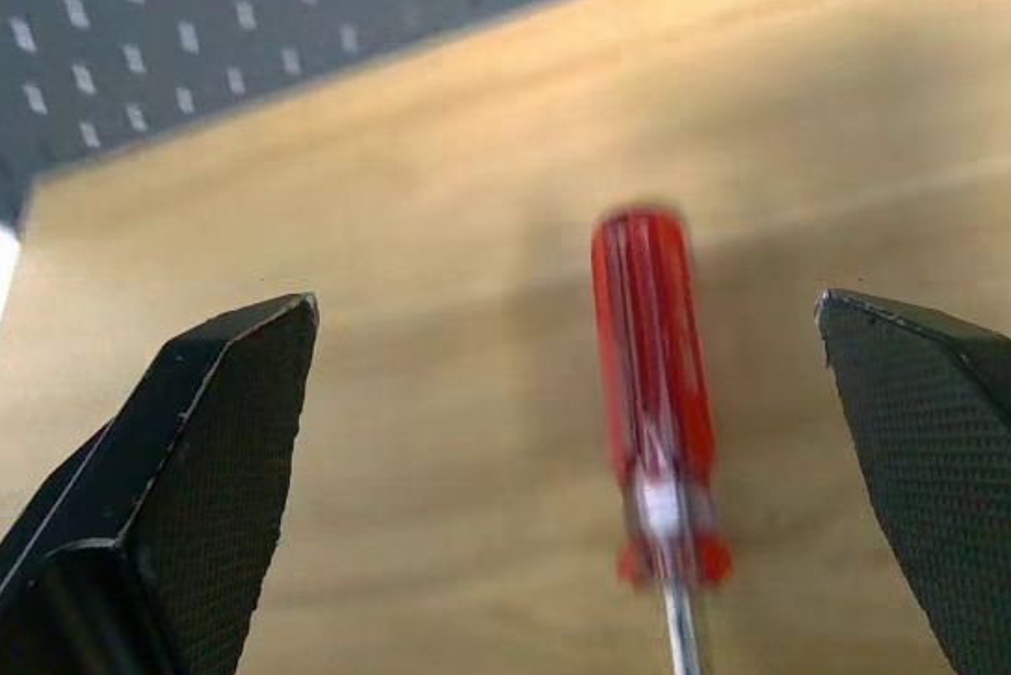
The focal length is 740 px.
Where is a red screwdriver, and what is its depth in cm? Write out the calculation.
Pixel: (660, 428)
Opposite edges: (613, 456), (712, 447)
Size in the image = sqrt((712 - 613)**2 + (456 - 447)**2) = 99 px
Actual size ~ 2.2 cm
Depth = focal length * actual size / size in the image = 740 * 2.2 / 99 = 16.4 cm
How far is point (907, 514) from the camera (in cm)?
8.2
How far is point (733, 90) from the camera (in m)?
0.21
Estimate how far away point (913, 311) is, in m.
0.09
